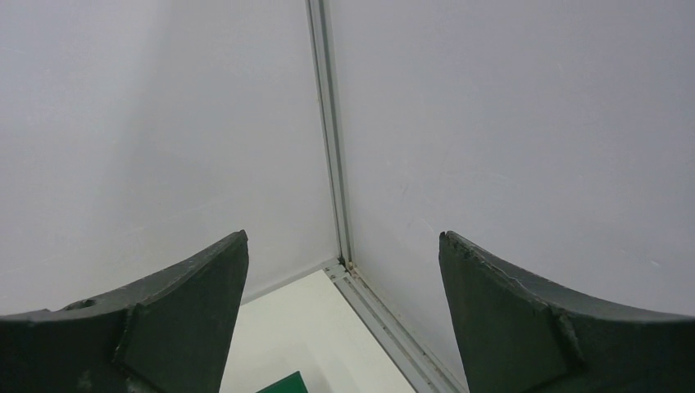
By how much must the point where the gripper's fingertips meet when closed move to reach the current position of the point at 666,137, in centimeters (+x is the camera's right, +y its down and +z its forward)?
(22.1, -5.8, 9.0)

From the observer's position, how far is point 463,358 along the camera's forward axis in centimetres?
11.9

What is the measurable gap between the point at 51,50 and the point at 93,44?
4.8cm

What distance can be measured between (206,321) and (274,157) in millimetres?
592

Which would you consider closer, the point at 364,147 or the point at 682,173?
the point at 682,173

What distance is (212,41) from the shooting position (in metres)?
0.542

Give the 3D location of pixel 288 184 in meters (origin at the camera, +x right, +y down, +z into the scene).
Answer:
(-0.115, -0.027, 0.718)

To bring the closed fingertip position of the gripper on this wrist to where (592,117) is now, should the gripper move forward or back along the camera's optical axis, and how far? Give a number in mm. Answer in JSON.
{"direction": "forward", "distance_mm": 127}

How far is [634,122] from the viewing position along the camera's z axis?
0.253 meters

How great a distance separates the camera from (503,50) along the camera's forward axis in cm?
32.4

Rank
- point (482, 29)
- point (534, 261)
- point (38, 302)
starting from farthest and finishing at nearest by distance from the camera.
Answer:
point (38, 302) > point (534, 261) > point (482, 29)

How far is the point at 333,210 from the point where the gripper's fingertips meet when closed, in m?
0.657

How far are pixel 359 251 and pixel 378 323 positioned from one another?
0.569 feet

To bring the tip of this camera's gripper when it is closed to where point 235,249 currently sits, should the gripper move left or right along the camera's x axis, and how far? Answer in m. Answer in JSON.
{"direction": "left", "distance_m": 0.039}

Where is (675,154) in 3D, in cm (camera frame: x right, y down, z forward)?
(22.4, -3.0, 23.9)

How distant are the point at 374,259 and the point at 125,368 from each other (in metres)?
0.700

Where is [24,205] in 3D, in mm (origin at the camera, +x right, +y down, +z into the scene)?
(-472, 11, 516)

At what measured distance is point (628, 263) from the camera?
29.1cm

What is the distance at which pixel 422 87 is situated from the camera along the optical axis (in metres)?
0.437

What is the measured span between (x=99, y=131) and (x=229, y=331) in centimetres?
53.3

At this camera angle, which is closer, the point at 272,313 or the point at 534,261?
the point at 534,261

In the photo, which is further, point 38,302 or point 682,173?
point 38,302

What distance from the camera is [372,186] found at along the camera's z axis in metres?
0.643

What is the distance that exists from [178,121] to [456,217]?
45.2 cm

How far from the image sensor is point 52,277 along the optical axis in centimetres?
57.8

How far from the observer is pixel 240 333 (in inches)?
27.28

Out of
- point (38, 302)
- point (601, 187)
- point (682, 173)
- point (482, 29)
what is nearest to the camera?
point (682, 173)
